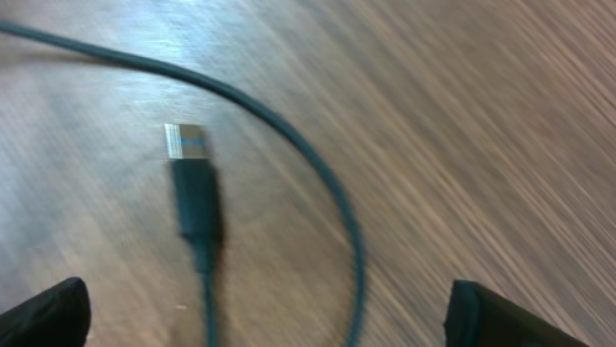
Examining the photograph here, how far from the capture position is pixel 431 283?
143 millimetres

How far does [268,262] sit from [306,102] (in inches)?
2.30

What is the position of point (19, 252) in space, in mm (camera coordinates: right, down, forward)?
(-102, 28, 134)

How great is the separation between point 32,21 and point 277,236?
124mm

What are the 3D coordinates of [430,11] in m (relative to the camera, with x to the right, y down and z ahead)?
(0.046, -0.062, 0.153)

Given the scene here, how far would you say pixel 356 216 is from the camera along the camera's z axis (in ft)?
0.472

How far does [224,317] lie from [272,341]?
0.058ft

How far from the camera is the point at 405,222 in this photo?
0.145m

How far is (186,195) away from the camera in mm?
137

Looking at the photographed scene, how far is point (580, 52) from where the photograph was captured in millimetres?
156

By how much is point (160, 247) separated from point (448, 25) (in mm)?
133

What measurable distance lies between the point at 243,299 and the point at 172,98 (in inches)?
2.98

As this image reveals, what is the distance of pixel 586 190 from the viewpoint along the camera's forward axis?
0.150m

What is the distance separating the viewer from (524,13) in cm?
15.6

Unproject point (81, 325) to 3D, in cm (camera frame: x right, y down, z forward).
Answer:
(-5.2, 3.5, 9.0)

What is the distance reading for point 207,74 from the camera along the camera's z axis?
0.145 meters

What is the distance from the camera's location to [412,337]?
14.1 centimetres

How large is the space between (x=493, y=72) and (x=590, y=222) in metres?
0.062
